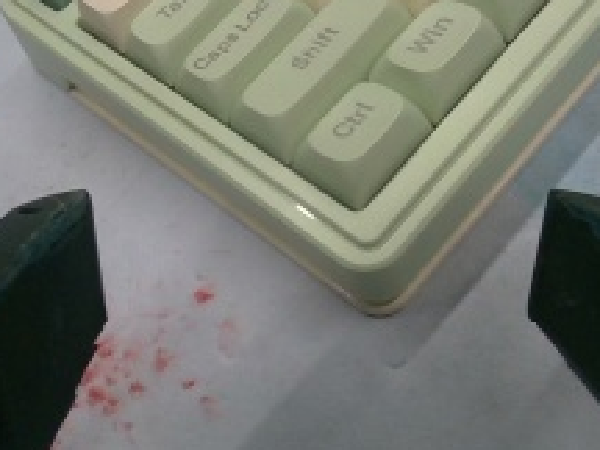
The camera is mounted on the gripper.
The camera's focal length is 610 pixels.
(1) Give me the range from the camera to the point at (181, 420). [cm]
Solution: 12.7 centimetres
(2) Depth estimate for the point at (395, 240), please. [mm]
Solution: 112 millimetres
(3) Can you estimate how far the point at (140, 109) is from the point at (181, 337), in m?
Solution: 0.054 metres
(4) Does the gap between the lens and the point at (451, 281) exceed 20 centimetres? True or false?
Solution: false
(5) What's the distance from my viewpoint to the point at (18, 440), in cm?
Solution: 7.3 centimetres
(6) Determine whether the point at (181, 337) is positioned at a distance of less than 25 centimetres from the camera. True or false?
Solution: true
